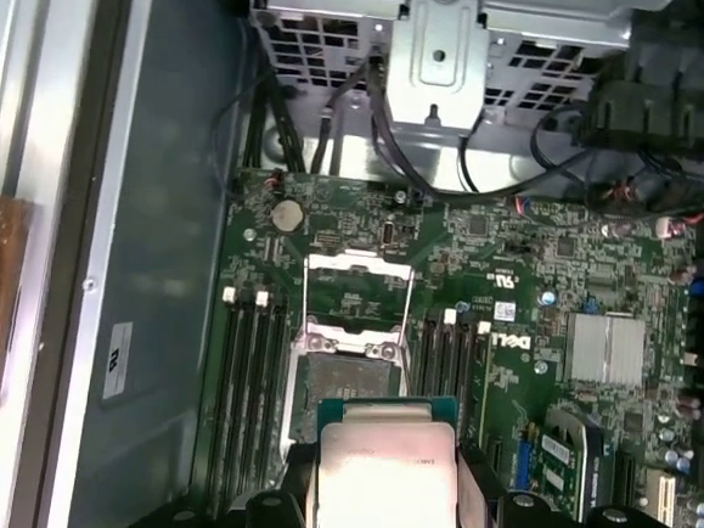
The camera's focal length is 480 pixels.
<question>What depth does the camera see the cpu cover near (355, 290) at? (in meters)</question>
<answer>Somewhere near 0.31 meters.</answer>
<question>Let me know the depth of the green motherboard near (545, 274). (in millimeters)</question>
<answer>The green motherboard near (545, 274) sits about 308 millimeters away.</answer>
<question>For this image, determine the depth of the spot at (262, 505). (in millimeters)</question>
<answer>Estimated at 103 millimeters.</answer>
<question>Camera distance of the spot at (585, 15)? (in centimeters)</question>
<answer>Its depth is about 24 centimeters.</answer>
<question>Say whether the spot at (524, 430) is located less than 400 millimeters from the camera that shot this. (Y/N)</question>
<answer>Y</answer>
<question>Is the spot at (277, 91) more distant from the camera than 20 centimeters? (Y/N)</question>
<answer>Y</answer>
